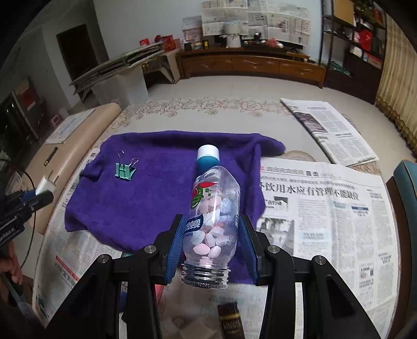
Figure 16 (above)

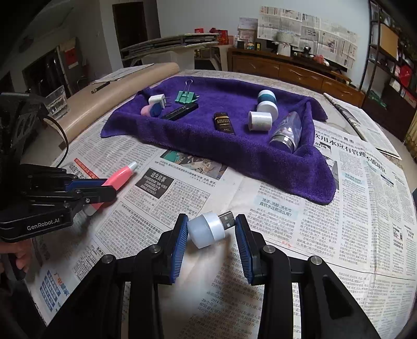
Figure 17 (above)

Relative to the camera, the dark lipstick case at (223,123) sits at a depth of 8.9 inches.
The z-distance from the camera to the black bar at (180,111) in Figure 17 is 10.2 inches.
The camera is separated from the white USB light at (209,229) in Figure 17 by 4.4 inches.
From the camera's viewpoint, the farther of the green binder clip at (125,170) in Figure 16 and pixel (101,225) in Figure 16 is the green binder clip at (125,170) in Figure 16.
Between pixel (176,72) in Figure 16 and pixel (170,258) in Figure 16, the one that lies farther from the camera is pixel (176,72) in Figure 16.
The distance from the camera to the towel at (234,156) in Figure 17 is 6.9 inches.
